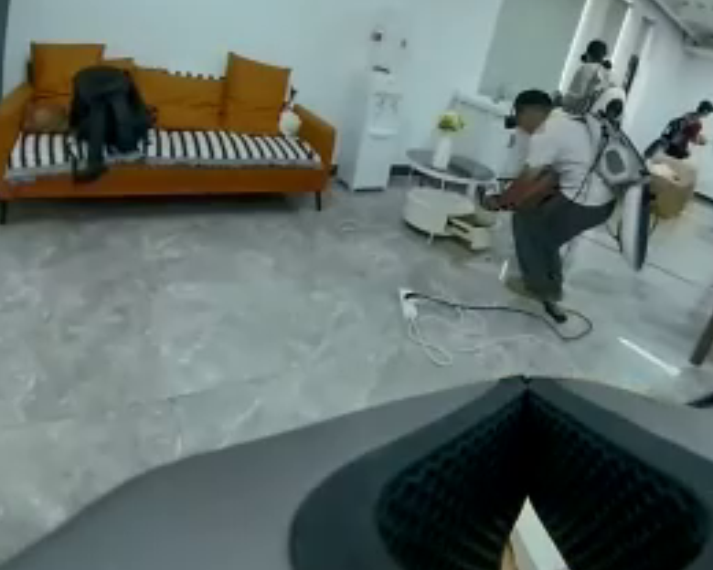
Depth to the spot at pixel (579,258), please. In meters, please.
2.598 meters
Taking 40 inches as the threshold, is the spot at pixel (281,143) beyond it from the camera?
yes
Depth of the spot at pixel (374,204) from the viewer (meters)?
2.956 meters
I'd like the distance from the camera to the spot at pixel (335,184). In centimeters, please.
315.5 centimeters
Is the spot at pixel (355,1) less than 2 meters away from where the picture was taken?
no
